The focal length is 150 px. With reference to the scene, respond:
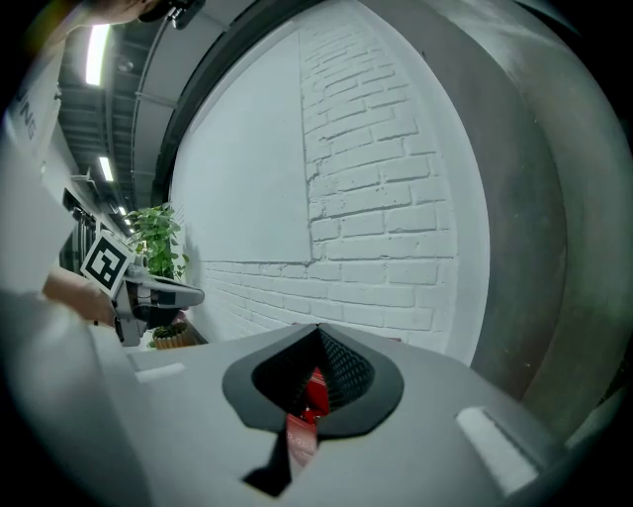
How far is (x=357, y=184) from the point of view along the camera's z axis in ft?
1.183

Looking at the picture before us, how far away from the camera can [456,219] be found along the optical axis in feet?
0.820

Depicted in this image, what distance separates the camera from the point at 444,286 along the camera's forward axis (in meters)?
0.272

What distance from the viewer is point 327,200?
409 millimetres

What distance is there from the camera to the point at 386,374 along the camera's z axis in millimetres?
50

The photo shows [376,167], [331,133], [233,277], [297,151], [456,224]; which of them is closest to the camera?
[456,224]

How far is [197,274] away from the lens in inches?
42.96

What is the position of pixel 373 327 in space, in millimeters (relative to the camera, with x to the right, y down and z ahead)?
(149, 205, 368)

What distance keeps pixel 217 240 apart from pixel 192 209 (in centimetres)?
65.6

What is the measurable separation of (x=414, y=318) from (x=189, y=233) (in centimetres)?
171.5

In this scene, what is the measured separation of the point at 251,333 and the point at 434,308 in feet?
2.606

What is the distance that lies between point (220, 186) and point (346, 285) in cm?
88.3

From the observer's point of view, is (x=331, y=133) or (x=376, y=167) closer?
(x=376, y=167)

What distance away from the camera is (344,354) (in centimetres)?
7.5

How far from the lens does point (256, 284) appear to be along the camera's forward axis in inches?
24.21

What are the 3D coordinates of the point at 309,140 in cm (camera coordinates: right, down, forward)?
(-3.0, -36.4, 42.2)

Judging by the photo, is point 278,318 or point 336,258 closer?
point 336,258
